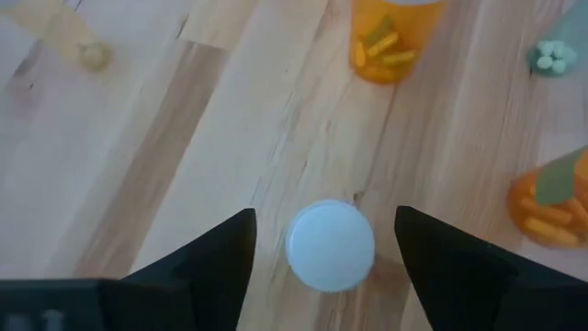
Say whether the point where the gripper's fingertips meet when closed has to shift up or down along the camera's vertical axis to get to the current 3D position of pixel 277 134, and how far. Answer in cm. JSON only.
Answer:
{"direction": "up", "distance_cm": 3.8}

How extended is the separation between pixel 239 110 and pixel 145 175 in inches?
2.52

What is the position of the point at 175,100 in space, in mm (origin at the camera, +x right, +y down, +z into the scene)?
(-73, -40, 177)

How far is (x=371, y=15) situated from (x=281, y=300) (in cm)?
13.5

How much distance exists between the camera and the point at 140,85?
182 mm

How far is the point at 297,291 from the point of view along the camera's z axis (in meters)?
0.144

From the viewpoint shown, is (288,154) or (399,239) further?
(288,154)

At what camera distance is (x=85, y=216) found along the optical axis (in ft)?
0.535

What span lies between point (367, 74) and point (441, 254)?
11.7cm

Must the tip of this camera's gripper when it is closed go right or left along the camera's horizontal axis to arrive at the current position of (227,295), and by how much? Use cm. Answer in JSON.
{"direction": "left", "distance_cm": 2.8}

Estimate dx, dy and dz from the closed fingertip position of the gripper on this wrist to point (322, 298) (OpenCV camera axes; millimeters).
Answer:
(2, 43, 33)

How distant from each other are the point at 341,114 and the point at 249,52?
0.227 ft

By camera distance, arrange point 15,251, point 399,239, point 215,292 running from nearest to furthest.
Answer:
point 215,292 → point 399,239 → point 15,251

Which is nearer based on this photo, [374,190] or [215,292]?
[215,292]

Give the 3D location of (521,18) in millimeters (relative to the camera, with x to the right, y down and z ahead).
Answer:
(132, -88, 173)

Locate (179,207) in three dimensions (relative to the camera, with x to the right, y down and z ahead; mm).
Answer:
(-63, 21, 160)

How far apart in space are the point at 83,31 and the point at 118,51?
0.073 ft

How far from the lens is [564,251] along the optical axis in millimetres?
138

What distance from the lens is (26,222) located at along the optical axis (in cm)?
16.5

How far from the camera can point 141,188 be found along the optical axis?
0.165 meters

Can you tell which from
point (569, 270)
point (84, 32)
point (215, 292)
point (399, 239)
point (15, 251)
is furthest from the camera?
point (84, 32)

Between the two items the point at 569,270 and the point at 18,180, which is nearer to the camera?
the point at 569,270

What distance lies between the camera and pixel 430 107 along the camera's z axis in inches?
6.42

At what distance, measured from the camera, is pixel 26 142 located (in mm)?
178

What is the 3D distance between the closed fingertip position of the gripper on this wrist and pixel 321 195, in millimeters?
46

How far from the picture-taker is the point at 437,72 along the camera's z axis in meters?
0.168

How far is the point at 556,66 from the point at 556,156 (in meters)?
0.049
